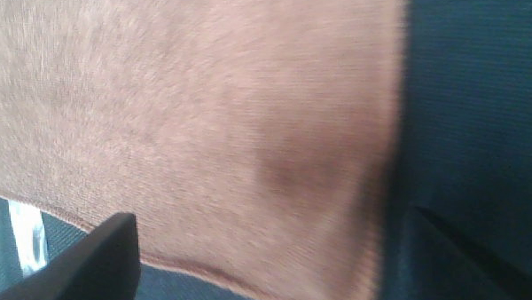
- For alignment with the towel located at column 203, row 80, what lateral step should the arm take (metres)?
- 0.022m left
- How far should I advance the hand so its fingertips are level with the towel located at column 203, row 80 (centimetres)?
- 6.0cm
